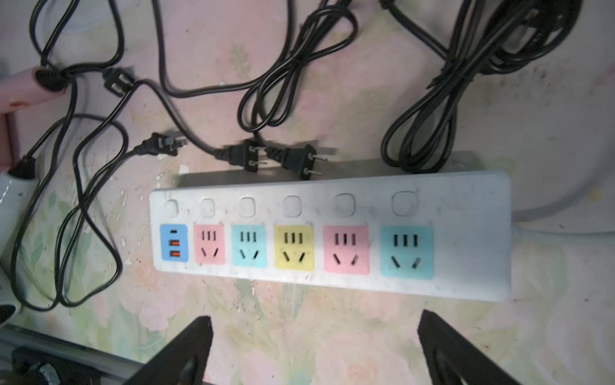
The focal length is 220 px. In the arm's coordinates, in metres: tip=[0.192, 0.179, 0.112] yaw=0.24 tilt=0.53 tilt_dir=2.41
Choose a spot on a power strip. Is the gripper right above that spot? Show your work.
Power strip: pixel (466, 233)
Where the gripper would land: (340, 267)
Gap right in the image ≈ 0.079 m
Gap up in the image ≈ 0.030 m
Image right, in the arm's axes = (cos(yaw), sin(yaw)) = (cos(0.24), sin(0.24)) = (0.971, 0.238)
Image up, in the arm's axes = (-sin(yaw), cos(yaw)) = (-0.238, 0.971)
Move = gap right × image right + gap up × image up = 0.079 × (0.971, 0.238) + 0.030 × (-0.238, 0.971) = (0.070, 0.048) m
Goal = tip + move = (0.192, 0.179) + (0.070, 0.048) = (0.262, 0.227) m
Length of the move = √(0.070² + 0.048²) = 0.085 m
Lined up (within 0.02 m)? 0.085 ≥ 0.02, so no
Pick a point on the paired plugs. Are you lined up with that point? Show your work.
Paired plugs: pixel (248, 157)
Where the gripper would land: (340, 267)
Gap right in the image ≈ -0.090 m
Gap up in the image ≈ 0.083 m
Image right, in the arm's axes = (cos(yaw), sin(yaw)) = (cos(0.24), sin(0.24)) = (0.971, 0.238)
Image up, in the arm's axes = (-sin(yaw), cos(yaw)) = (-0.238, 0.971)
Move = gap right × image right + gap up × image up = -0.090 × (0.971, 0.238) + 0.083 × (-0.238, 0.971) = (-0.107, 0.059) m
Goal = tip + move = (0.192, 0.179) + (-0.107, 0.059) = (0.085, 0.238) m
Length of the move = √((-0.107)² + 0.059²) = 0.122 m
Lined up (within 0.02 m)? 0.122 ≥ 0.02, so no
